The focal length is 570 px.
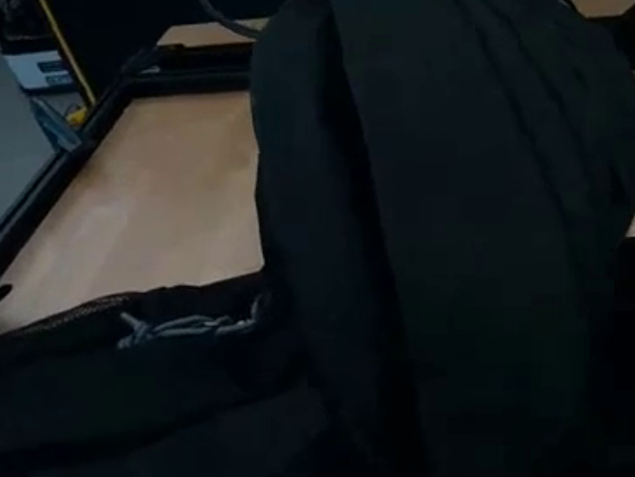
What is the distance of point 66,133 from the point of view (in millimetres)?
572

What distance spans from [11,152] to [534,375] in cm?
278.6

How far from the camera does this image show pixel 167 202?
501 mm

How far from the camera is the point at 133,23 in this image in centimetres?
140.6

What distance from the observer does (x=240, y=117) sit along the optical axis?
0.590m

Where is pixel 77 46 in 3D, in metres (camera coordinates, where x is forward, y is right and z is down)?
(1.506, -0.606, -0.487)

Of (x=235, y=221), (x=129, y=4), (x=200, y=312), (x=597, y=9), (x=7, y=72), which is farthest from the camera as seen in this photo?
(x=7, y=72)

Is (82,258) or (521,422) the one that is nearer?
(521,422)

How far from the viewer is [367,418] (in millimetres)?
70

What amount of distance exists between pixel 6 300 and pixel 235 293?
190 millimetres

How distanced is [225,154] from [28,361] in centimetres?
25.4

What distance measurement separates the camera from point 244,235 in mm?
451

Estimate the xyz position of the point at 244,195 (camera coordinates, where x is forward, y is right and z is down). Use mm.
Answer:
(491, -61, -36)

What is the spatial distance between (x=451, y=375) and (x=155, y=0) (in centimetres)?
143.6

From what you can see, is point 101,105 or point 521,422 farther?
point 101,105

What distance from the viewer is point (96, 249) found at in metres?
0.471

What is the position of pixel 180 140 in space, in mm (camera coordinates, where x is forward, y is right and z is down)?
(574, -134, -96)

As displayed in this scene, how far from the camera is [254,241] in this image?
0.442m

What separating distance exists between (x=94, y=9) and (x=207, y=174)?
110.6 centimetres

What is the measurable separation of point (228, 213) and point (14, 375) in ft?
0.635

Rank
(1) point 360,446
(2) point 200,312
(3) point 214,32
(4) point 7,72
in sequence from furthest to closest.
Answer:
(4) point 7,72 > (3) point 214,32 > (2) point 200,312 > (1) point 360,446

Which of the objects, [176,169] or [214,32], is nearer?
[176,169]

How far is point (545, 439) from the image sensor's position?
62 mm
